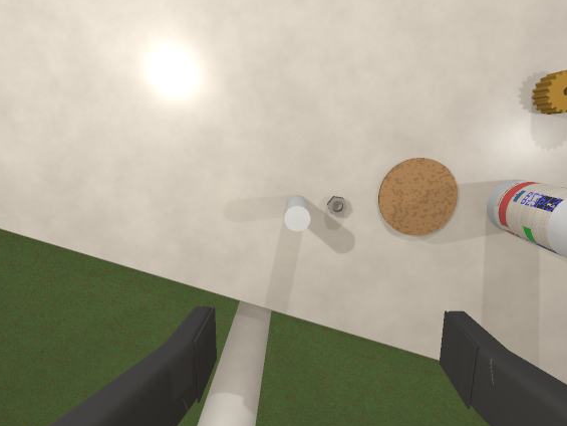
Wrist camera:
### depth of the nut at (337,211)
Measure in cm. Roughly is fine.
38 cm

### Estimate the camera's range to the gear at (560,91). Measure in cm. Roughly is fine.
33 cm

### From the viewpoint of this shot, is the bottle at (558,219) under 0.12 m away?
nope

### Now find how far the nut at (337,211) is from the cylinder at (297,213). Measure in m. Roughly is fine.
0.08 m

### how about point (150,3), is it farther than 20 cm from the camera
yep

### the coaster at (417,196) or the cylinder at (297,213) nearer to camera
the cylinder

